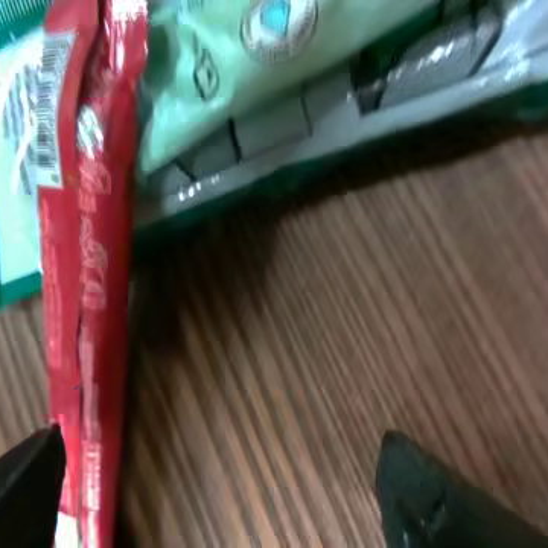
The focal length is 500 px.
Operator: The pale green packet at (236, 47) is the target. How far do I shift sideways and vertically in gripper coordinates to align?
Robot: 0.003 metres right / 0.071 metres up
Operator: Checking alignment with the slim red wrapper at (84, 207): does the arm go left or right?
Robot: left
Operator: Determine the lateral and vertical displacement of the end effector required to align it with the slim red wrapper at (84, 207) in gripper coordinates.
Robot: 0.028 metres left / 0.041 metres up
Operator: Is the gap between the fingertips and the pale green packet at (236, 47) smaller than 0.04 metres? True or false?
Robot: false
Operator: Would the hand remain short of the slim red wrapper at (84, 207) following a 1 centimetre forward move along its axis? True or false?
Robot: true
